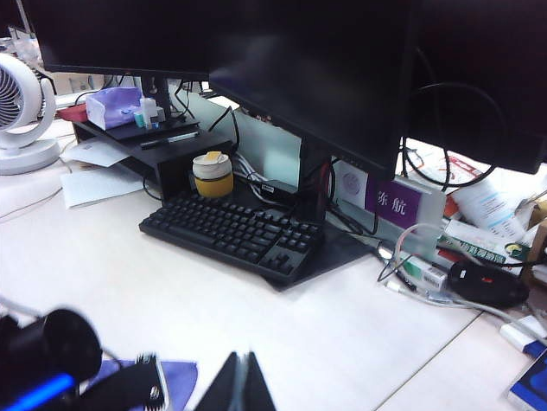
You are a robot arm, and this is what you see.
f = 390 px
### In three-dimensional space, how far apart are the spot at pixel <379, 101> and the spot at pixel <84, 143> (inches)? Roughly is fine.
39

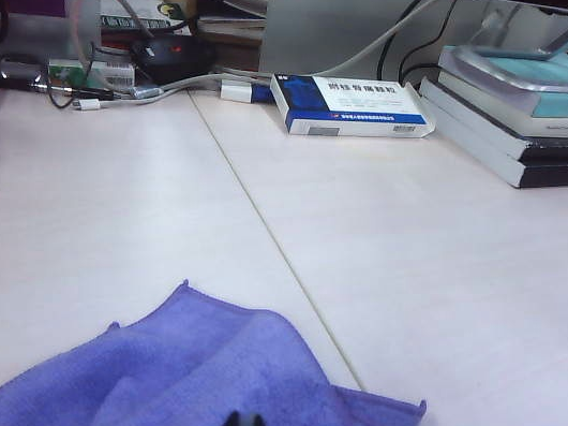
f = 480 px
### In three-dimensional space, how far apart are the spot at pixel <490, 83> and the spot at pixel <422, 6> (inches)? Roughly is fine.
6

